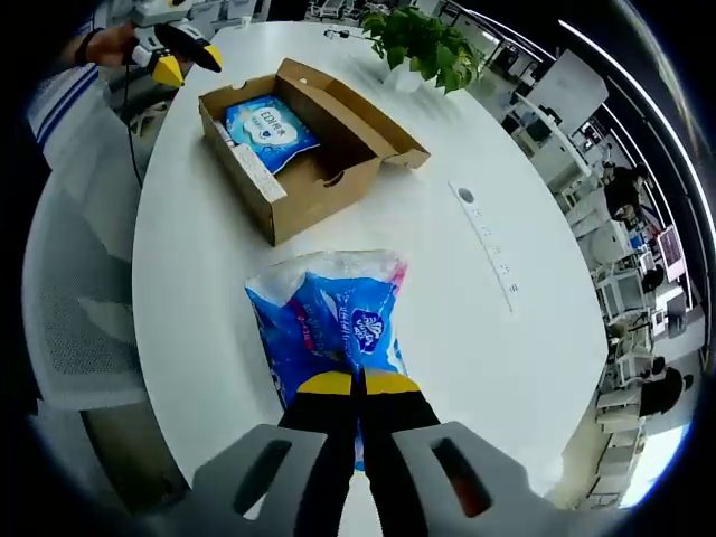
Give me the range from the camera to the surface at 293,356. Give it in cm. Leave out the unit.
11.5
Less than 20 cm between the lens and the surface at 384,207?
nope
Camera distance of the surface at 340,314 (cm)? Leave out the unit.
10.4
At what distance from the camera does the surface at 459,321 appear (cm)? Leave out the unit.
31.7
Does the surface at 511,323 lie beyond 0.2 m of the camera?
yep
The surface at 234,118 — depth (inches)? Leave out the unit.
12.4
